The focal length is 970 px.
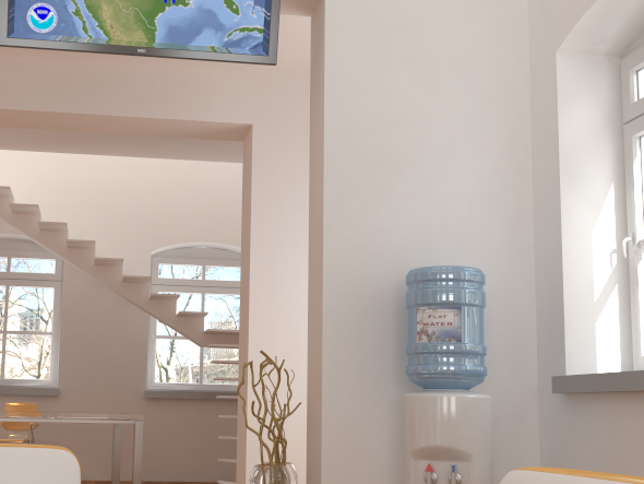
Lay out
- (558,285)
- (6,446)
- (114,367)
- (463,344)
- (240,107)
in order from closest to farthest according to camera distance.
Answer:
(6,446) → (463,344) → (558,285) → (240,107) → (114,367)

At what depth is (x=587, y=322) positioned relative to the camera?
15.8ft

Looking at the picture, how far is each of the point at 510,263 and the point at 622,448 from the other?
3.95 ft

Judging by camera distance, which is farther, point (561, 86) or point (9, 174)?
point (9, 174)

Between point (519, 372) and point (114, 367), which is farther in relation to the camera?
point (114, 367)

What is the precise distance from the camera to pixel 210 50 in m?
4.86

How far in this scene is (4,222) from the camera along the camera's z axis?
33.6ft

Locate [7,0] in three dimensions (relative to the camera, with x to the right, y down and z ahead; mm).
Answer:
(-1531, -1176, 4616)

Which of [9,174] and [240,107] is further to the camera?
[9,174]

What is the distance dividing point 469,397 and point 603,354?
30.7 inches

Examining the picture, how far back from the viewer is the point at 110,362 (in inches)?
424

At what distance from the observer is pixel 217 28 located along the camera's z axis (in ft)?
15.9

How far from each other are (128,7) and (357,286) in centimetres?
180

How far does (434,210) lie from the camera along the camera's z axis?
5063 millimetres

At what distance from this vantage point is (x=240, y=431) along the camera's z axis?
24.2ft

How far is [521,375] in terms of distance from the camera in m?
5.02

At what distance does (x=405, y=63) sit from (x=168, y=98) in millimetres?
2732

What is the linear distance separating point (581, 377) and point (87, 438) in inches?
289

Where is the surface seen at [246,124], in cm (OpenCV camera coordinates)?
(-59, -91, 748)

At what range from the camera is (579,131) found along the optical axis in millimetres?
4974

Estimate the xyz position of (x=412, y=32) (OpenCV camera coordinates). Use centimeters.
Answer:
(47, -111, 520)

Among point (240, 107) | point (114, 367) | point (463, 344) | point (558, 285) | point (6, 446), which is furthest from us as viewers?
point (114, 367)

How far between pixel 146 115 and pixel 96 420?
10.00 ft
